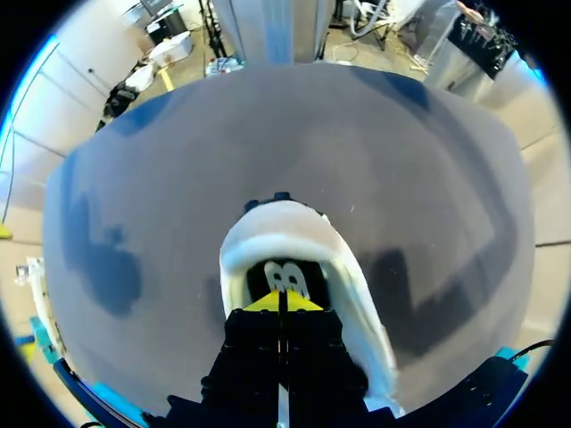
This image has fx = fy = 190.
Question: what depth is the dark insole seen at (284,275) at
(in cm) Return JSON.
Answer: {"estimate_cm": 13.2}

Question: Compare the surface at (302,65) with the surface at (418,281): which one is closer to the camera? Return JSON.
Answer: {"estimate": "surface at (418,281)"}

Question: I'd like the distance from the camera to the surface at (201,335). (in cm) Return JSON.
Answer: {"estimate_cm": 17.3}

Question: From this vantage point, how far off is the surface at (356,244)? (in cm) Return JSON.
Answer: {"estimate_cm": 18.0}

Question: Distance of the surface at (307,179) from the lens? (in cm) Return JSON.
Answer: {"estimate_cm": 19.0}

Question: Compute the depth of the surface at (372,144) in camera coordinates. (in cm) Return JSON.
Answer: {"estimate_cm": 19.3}

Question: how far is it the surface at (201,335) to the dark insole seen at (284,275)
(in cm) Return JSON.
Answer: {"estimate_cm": 14.1}

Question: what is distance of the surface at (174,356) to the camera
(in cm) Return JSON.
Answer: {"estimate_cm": 16.9}

